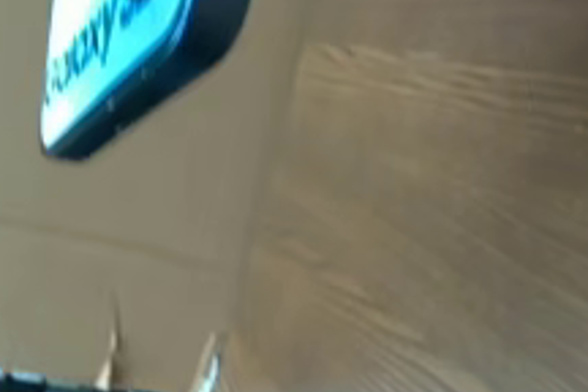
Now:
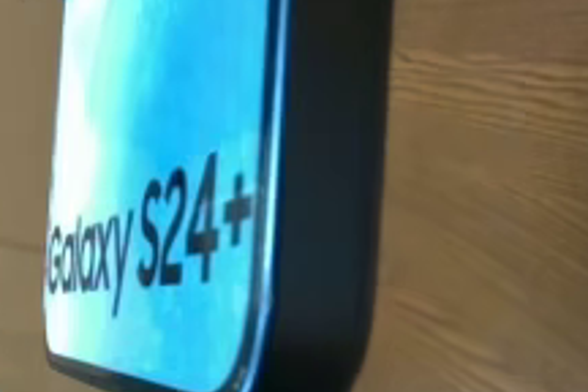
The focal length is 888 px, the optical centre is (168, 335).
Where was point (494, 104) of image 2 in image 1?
[432, 101]
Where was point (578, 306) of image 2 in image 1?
[498, 291]
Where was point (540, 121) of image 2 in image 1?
[473, 118]
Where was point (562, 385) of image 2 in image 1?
[479, 364]
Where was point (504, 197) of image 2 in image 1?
[437, 188]
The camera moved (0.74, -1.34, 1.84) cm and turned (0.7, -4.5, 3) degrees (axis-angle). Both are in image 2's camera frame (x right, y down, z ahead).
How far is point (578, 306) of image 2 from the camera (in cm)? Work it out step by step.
Match in image 1: (498, 291)
Lens distortion: small
Without the rotation = (498, 291) rotated by (-0.7, 4.5, -3) degrees = (577, 281)
Parallax in y = 281 − 306 = -25 px
Pixels from centre = 281 − 335 = -54 px
Depth = (focal length × move down − pixels from centre × move ahead) / parallax = (888 × (-1.34) − (-54) × 1.84) / (-25) = (-1189.92 − (-99.36)) / (-25) = -1090.56 / (-25) = 43.6 cm
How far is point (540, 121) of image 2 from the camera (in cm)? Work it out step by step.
Match in image 1: (473, 118)
Lens distortion: small
Without the rotation = (473, 118) rotated by (-0.7, 4.5, -3) degrees = (540, 105)
Parallax in y = 105 − 121 = -16 px
Pixels from centre = 105 − 335 = -230 px
Depth = (focal length × move down − pixels from centre × move ahead) / parallax = (888 × (-1.34) − (-230) × 1.84) / (-16) = (-1189.92 − (-423.2)) / (-16) = -766.72 / (-16) = 47.9 cm
